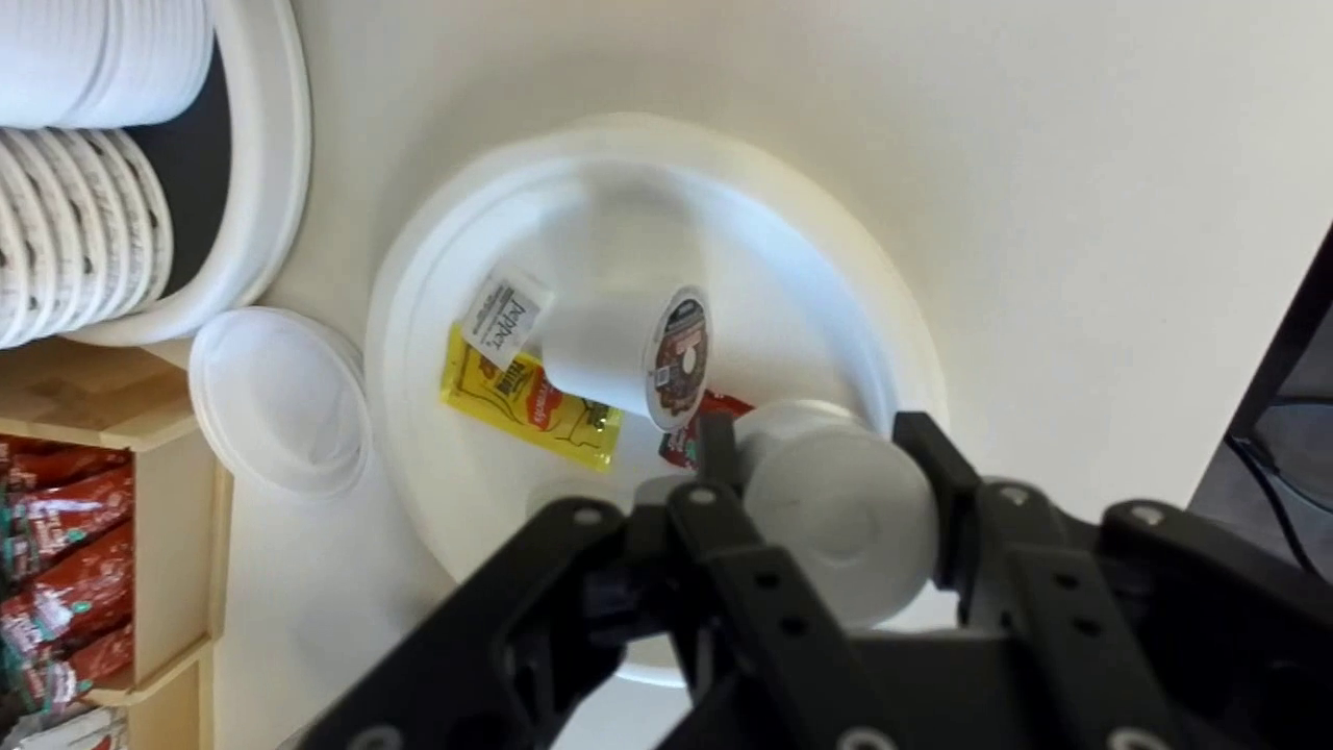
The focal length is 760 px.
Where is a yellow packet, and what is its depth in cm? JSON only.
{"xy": [531, 400], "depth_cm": 30.6}
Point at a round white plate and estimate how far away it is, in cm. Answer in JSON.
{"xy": [771, 245], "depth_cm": 25.5}
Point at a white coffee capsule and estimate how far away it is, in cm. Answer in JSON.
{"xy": [844, 521], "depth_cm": 14.1}
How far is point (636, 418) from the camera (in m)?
0.30
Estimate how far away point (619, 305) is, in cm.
25.7
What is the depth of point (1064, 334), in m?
0.24
